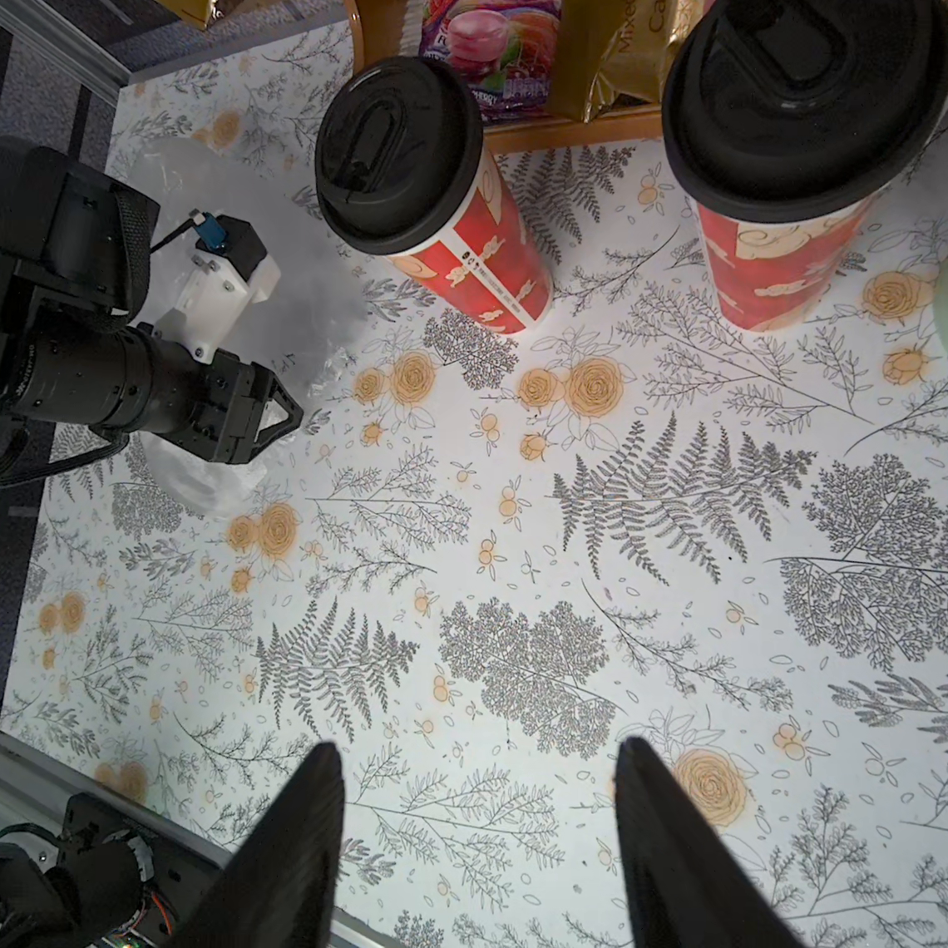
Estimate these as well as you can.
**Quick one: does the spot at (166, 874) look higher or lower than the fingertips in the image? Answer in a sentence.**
In the image, the spot at (166, 874) appears lower than the fingertips.

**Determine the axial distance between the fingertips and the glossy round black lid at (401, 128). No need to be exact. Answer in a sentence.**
Projected onto the approach axis, the distance from the fingertips to the glossy round black lid at (401, 128) comes to 9 in.

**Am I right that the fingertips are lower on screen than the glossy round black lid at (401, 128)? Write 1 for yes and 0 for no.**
1.

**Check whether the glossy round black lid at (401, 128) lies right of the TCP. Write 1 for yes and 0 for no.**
0

